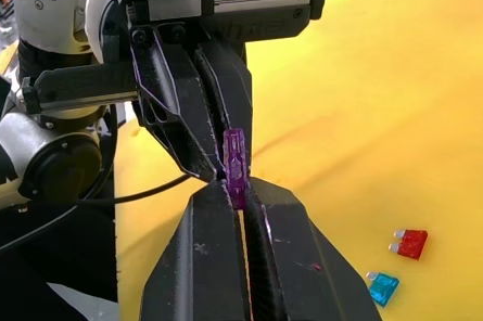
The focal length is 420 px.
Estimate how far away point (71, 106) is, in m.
0.17
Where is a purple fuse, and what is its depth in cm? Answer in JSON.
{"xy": [234, 141], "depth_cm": 9.6}
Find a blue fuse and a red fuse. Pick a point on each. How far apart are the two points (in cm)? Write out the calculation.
Blue fuse: pixel (384, 284), depth: about 24.3 cm
Red fuse: pixel (412, 239), depth: about 25.2 cm
Offset in the image plane: about 3.2 cm
Depth offset = 25.2 - 24.3 = 0.9 cm
Straight-line distance = sqrt(offset in the image plane^2 + depth offset^2) = sqrt(3.2^2 + 0.9^2) = 3.3 cm
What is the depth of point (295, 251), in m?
0.07
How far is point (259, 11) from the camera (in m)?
0.17
